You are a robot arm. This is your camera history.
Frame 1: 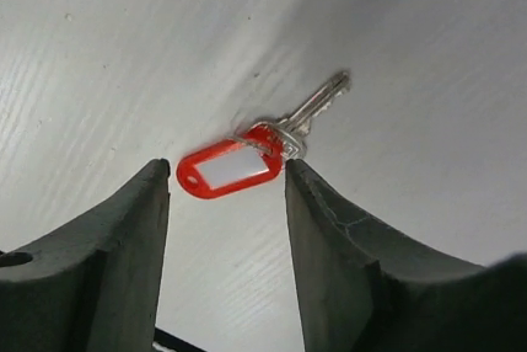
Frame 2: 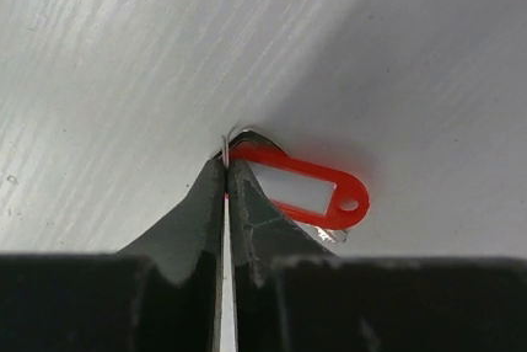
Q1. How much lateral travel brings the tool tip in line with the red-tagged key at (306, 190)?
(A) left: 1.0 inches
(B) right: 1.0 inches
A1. (B) right: 1.0 inches

